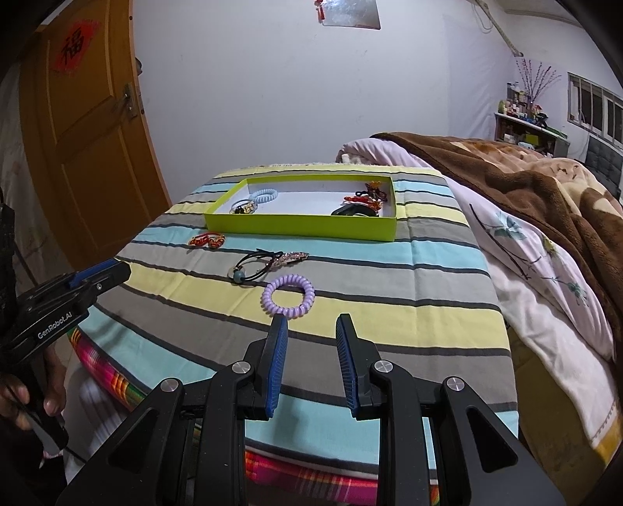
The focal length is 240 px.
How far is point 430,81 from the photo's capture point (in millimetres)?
1206

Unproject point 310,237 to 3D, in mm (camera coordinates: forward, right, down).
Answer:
(314, 0, -32)

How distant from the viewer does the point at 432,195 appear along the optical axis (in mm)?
375

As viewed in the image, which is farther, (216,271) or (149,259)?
(149,259)

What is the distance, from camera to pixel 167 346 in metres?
0.20

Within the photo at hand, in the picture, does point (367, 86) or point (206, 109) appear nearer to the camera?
point (206, 109)

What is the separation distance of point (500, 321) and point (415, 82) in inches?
69.12

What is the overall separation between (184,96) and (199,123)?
203 mm

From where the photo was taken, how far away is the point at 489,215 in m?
0.39

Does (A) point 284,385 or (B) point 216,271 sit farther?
(B) point 216,271

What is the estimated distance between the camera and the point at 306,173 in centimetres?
51.8

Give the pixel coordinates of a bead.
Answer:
[255, 267]

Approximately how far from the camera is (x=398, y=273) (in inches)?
9.63

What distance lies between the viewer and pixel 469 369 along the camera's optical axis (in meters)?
0.15

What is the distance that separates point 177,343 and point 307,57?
151.7 centimetres

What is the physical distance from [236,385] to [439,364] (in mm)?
159

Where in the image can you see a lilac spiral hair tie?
(289,297)

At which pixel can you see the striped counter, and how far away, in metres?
(389,304), 0.214 metres

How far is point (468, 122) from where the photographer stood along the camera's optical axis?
57.36 inches

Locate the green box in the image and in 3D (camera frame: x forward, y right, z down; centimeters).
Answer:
(304,228), at (30.8, -0.7, -4.3)

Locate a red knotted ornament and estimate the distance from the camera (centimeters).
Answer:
[207,240], 33.3 centimeters

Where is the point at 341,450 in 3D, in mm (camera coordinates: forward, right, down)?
(119, 21, 123)
